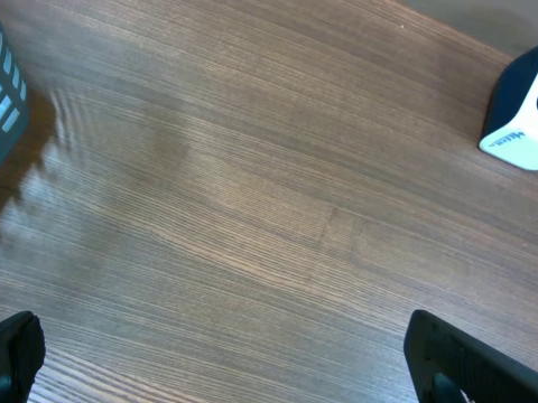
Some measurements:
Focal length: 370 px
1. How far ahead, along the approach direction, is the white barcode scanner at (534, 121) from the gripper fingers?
30.0 centimeters
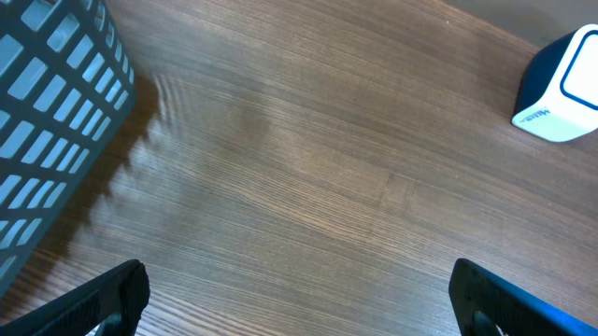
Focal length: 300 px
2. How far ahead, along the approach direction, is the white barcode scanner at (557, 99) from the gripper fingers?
30.1 centimeters
